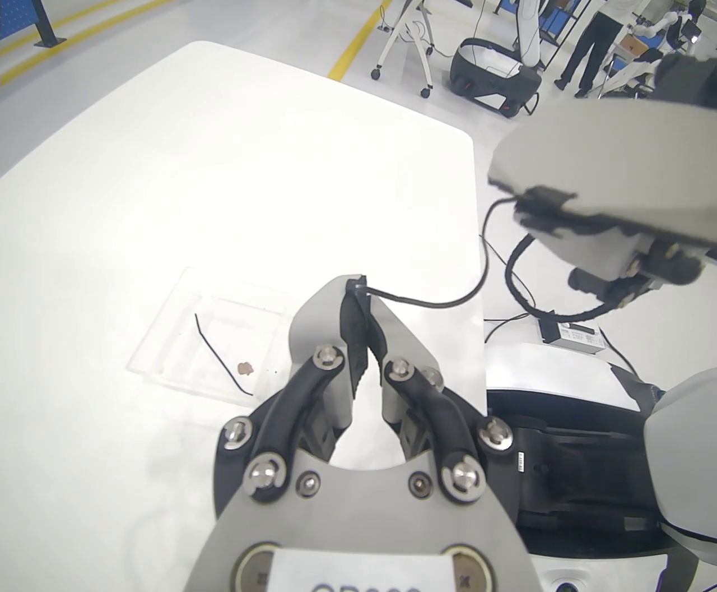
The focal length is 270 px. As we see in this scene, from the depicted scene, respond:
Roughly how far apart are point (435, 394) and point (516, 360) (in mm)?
682

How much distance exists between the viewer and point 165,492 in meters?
0.18

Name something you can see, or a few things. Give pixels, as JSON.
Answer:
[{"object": "shallow clear tray", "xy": [185, 297]}, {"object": "loose black strand", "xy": [227, 370]}]

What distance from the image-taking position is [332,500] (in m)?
0.06

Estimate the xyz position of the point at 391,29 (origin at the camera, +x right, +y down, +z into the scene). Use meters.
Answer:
(0.248, -2.627, 2.492)

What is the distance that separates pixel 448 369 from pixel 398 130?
43.5cm

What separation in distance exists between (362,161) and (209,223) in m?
0.25

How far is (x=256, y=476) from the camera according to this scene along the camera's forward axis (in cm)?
6.2

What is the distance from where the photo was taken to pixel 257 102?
427 mm

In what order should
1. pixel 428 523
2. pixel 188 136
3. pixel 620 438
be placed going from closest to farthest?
1. pixel 428 523
2. pixel 188 136
3. pixel 620 438

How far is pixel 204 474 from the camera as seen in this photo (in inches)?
7.67

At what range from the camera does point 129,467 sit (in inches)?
7.24

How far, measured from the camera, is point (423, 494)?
0.06m

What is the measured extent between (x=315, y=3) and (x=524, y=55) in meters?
2.10

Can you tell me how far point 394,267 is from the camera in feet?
1.10

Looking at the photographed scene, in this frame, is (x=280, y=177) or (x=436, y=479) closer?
(x=436, y=479)

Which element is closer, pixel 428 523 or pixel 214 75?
pixel 428 523

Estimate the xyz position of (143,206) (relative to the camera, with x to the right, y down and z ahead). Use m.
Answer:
(-0.248, -0.100, 0.286)
